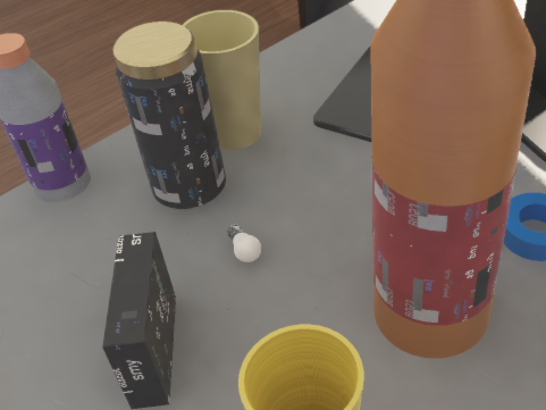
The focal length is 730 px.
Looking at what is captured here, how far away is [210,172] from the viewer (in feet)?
2.061

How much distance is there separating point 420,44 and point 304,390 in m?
0.221

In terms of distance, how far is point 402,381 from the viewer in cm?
50.7

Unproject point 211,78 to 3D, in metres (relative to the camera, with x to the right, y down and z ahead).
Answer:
(-0.052, -0.108, 0.636)

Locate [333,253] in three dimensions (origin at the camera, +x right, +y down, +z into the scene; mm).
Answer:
(49, 40, 596)

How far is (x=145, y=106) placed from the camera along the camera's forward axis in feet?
1.859

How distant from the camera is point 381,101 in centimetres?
38.7

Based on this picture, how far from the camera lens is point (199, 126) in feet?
1.943

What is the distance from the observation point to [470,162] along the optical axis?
38.4 cm

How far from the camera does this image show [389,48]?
36.8 cm

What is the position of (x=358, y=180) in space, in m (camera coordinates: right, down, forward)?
(0.077, -0.022, 0.655)

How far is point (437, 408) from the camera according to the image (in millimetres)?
489

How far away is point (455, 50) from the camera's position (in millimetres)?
347

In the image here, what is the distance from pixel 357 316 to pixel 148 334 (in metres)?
0.161
